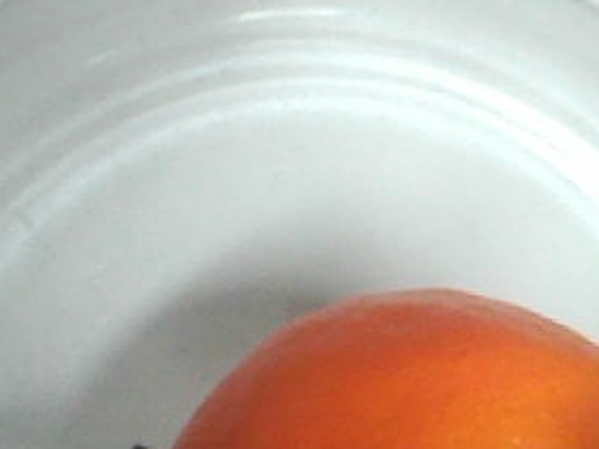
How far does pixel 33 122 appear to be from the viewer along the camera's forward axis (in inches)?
6.80

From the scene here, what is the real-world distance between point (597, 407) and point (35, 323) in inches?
3.90

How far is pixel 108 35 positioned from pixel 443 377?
91 mm

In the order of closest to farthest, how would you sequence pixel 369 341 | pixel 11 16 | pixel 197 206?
pixel 369 341 < pixel 11 16 < pixel 197 206

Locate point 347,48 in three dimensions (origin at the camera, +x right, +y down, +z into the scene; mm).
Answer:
(9, -31, 189)

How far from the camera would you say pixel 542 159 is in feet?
0.66

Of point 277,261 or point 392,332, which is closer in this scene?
point 392,332

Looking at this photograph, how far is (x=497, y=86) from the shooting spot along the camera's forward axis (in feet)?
0.65

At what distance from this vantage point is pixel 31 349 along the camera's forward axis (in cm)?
17.2

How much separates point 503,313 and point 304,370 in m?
0.02

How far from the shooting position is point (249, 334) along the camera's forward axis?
0.598ft

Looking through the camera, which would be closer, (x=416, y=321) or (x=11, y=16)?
(x=416, y=321)

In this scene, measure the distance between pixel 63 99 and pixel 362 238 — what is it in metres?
0.06

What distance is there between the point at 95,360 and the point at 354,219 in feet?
0.17

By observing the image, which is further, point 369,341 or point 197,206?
point 197,206

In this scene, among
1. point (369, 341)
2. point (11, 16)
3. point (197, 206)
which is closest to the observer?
point (369, 341)

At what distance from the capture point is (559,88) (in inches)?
7.76

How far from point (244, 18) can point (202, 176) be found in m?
0.03

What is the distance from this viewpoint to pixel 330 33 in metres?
0.19

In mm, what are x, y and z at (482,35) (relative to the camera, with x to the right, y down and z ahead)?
(33, -35, 191)

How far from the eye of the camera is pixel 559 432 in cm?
10.2

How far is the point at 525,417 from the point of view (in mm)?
102

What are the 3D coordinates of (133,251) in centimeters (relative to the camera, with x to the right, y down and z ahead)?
(-2.7, 0.5, 18.0)
